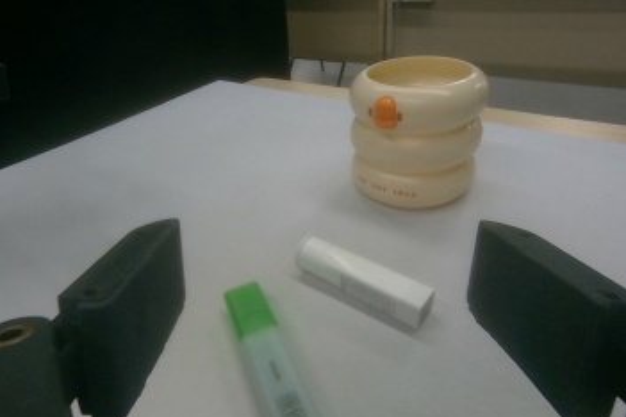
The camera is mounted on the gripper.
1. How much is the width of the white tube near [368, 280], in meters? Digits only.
0.024
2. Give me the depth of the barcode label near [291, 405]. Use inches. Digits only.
7.2
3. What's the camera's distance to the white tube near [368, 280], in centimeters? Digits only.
23.3
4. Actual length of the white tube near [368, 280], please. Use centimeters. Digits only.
9.0
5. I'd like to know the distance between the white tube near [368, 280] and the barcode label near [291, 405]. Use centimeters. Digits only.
8.5
